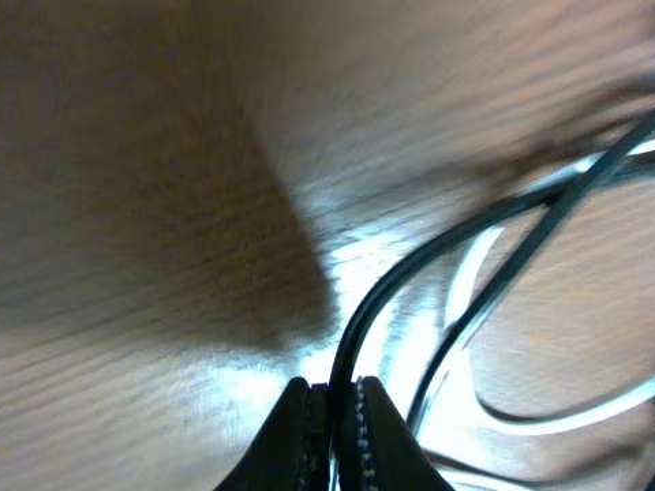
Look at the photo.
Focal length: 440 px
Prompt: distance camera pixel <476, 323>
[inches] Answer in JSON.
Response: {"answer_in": 4.3}

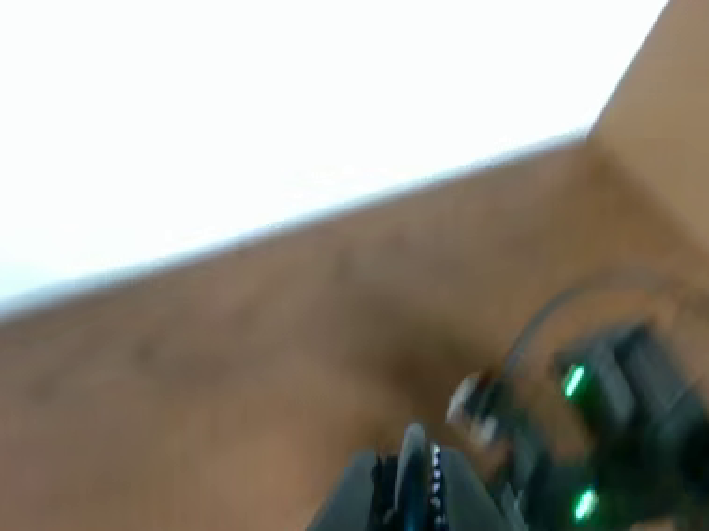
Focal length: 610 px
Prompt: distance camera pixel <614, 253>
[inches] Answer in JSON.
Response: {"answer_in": 33.6}

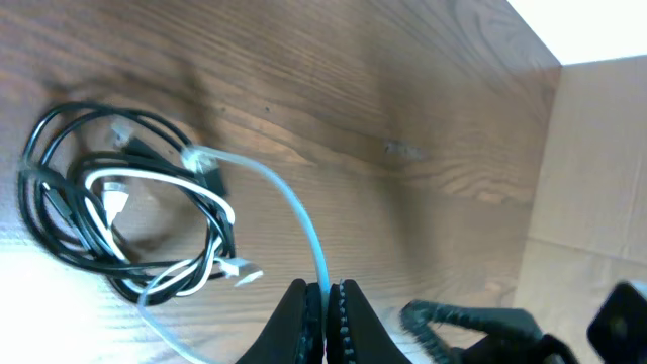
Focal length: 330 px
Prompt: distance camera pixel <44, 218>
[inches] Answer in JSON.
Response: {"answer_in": 8.8}

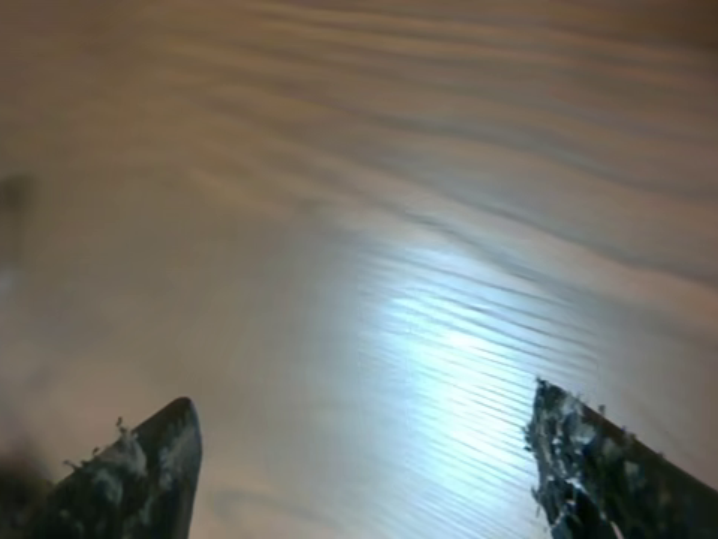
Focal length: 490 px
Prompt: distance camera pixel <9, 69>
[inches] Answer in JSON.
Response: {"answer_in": 11.7}

